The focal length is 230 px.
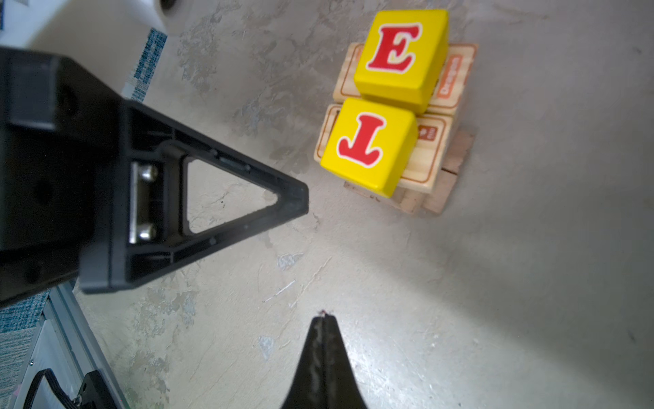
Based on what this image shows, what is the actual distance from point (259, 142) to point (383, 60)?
0.176m

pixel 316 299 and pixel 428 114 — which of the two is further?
pixel 316 299

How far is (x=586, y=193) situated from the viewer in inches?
4.93

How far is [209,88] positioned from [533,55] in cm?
32.2

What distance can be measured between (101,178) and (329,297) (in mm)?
153

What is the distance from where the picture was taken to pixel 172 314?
26.3 centimetres

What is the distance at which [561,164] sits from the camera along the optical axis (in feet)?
0.432

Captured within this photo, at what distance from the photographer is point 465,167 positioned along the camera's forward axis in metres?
0.154

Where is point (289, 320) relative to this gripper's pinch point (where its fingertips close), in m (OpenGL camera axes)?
(-0.027, -0.044, -0.101)

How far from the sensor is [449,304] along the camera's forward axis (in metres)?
0.146

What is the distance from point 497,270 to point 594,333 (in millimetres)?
46

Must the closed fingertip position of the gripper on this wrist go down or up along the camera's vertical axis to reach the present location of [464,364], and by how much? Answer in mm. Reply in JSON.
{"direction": "down", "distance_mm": 42}

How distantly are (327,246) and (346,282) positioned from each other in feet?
0.099

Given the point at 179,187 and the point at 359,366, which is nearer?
the point at 179,187

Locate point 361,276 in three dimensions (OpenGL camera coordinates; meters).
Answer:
(0.029, -0.053, -0.174)

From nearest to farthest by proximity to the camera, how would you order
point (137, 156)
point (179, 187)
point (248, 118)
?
point (137, 156) → point (179, 187) → point (248, 118)

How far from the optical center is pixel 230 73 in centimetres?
28.1

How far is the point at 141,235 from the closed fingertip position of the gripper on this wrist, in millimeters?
77

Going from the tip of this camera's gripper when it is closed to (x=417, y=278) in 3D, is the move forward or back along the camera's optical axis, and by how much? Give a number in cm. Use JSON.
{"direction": "forward", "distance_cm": 6.2}

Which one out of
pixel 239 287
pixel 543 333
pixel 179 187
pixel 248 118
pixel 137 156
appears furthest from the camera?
pixel 248 118

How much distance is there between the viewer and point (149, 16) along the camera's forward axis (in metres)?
0.104

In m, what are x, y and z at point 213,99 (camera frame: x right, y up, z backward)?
(-0.137, 0.119, -0.289)

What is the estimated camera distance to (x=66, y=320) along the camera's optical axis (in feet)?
1.241

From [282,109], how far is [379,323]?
199mm

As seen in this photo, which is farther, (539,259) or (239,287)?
(239,287)

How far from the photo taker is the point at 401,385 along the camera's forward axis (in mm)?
151

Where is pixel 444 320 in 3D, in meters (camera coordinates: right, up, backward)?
(0.077, -0.071, -0.146)
